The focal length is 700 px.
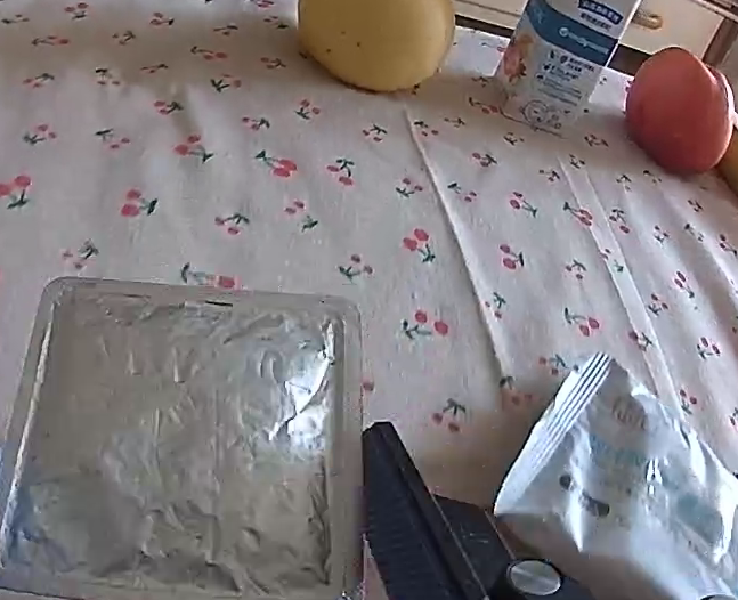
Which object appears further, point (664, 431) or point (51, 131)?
point (51, 131)

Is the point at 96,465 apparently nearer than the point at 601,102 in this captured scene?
Yes

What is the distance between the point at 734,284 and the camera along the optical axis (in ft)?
1.163

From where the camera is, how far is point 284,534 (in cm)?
11.2

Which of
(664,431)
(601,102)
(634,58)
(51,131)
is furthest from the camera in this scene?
(634,58)

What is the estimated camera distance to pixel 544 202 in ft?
1.104

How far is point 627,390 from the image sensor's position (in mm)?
233

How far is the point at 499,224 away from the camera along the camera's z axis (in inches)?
12.21

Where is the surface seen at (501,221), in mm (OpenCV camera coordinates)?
(61, -34, 312)

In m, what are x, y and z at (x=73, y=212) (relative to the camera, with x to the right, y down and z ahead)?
(-0.103, -0.031, 0.228)

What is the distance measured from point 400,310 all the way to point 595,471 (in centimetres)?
9.0

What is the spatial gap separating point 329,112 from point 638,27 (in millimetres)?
1531

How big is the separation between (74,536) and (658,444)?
0.615 feet

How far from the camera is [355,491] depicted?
0.120 metres

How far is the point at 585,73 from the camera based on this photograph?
0.360 meters

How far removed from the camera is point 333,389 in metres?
0.131

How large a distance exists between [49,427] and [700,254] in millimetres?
348

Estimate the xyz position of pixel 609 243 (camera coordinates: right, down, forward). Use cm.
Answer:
(12.1, -2.6, 33.4)

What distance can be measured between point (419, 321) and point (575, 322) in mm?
75

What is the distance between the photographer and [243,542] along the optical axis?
0.110 m

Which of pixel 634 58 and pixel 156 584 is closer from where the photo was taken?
pixel 156 584

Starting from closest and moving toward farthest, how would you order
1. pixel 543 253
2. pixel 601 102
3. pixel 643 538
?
pixel 643 538 < pixel 543 253 < pixel 601 102

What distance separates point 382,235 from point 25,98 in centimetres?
15.9
